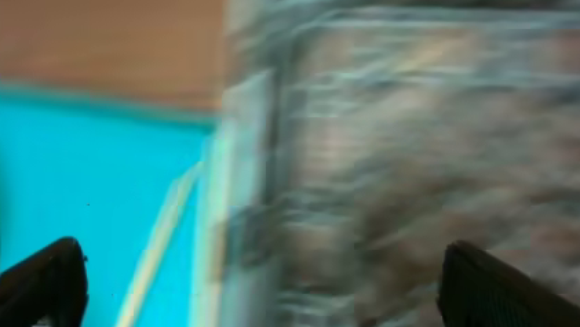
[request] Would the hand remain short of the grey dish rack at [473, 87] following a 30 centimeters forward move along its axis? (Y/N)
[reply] N
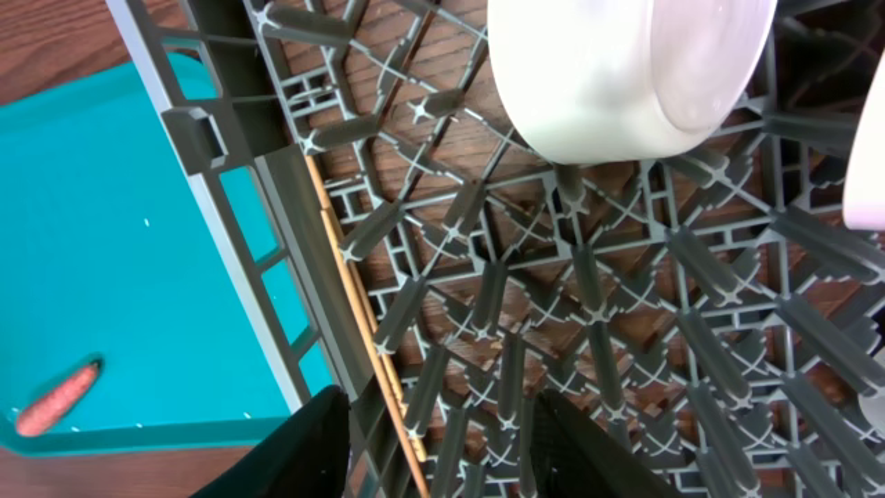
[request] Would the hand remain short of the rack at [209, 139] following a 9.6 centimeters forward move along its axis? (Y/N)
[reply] Y
